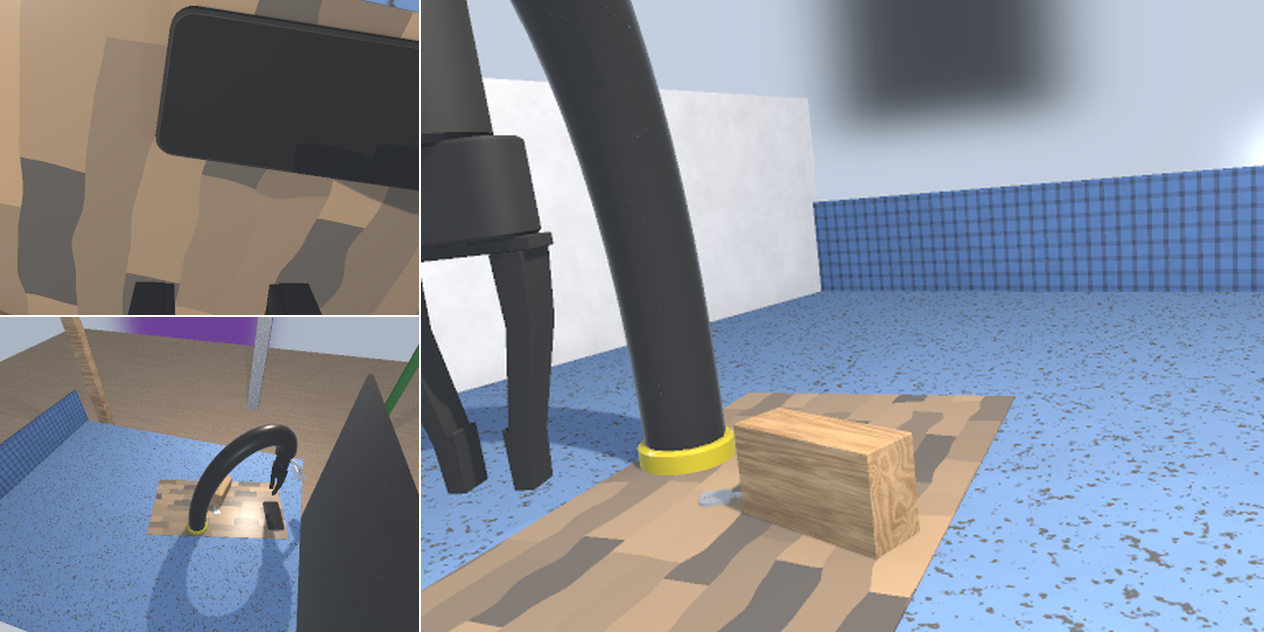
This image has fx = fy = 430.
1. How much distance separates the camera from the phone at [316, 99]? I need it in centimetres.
around 20.2 centimeters
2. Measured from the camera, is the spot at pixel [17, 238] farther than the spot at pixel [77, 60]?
yep
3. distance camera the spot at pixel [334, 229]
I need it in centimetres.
around 25.4 centimeters
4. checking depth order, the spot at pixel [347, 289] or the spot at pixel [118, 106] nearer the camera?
the spot at pixel [118, 106]
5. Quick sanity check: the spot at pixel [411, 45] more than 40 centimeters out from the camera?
nope
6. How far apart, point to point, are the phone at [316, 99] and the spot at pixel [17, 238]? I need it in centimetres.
around 19.0 centimeters
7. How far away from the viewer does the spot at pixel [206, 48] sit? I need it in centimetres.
around 18.7 centimeters
